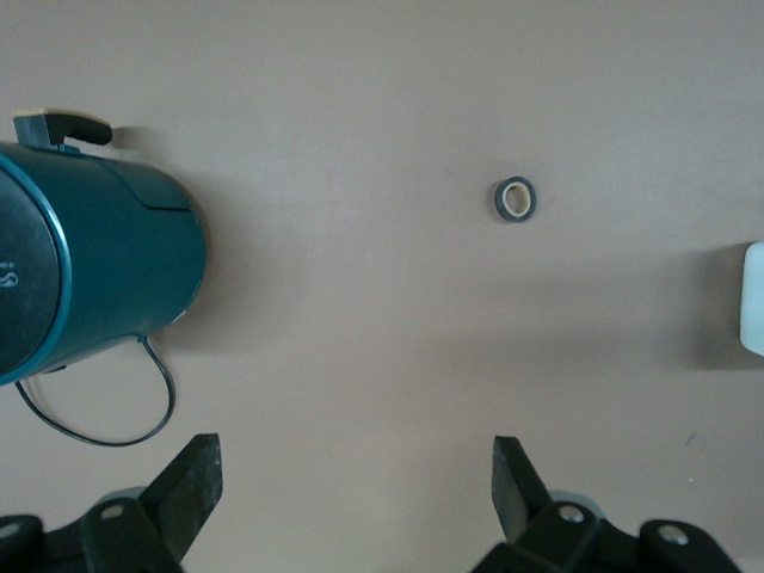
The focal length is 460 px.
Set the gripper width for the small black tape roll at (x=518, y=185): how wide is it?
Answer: 52 mm
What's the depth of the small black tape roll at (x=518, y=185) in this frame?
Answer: 582 mm
